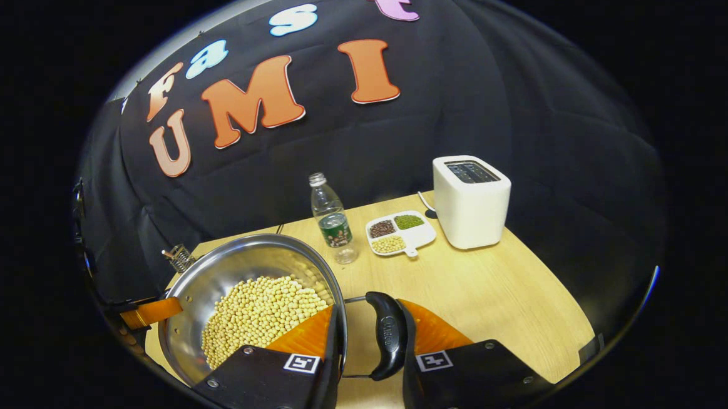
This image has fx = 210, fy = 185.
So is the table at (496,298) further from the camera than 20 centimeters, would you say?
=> Yes.
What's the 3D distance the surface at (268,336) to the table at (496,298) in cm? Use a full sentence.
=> Measured in 3D, the distance from the surface at (268,336) to the table at (496,298) is 34.7 centimeters.
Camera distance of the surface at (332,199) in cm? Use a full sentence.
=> The surface at (332,199) sits 37.5 centimeters from the camera.
